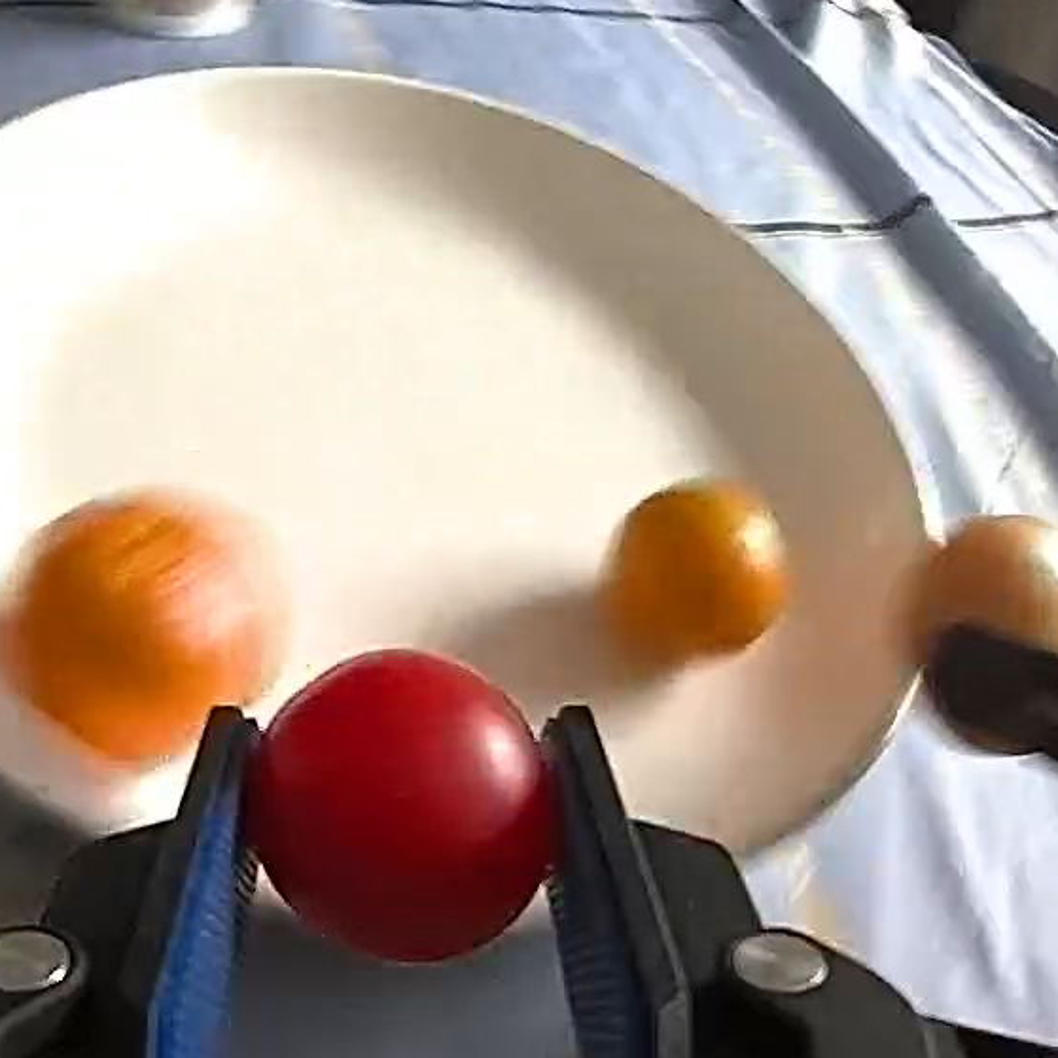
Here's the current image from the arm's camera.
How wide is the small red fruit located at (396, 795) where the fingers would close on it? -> My estimate is 30 millimetres.
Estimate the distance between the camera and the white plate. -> 312 millimetres.
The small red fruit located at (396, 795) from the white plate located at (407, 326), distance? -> I'd say 219 millimetres.
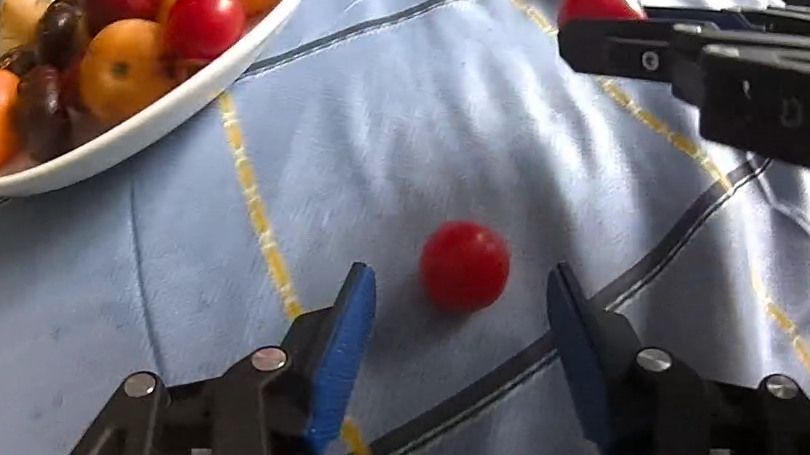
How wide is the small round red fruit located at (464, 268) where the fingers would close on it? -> My estimate is 25 millimetres.
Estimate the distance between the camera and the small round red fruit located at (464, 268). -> 119 millimetres.
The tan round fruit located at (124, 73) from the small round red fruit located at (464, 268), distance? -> I'd say 135 millimetres.
